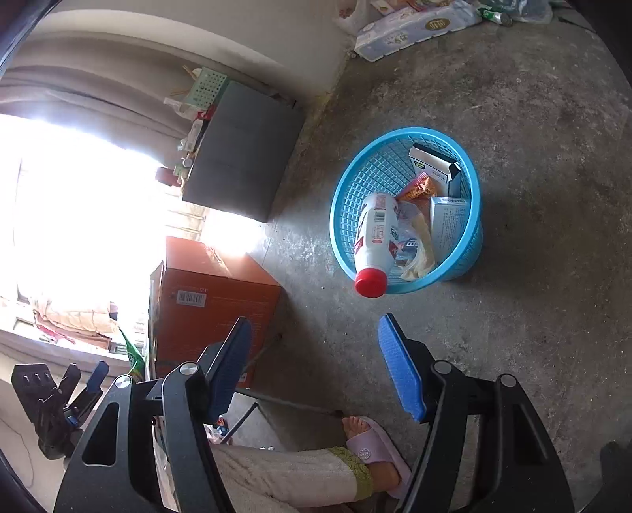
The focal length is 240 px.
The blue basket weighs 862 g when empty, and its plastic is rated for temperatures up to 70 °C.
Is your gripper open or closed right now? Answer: Your gripper is open, with a gap between its blue pads.
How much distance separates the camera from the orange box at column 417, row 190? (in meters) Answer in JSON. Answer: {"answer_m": 0.371}
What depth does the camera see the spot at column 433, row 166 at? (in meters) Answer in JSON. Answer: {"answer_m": 0.313}
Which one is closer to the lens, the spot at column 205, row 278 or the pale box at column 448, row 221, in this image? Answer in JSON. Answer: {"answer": "pale box at column 448, row 221"}
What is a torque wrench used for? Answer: It is used to tighten a nut or bolt to a specific torque.
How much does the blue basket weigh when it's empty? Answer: It weighs 862 g when empty.
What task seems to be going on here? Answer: Picking up or sorting items in a basket
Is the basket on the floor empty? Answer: No, there are several items inside it.
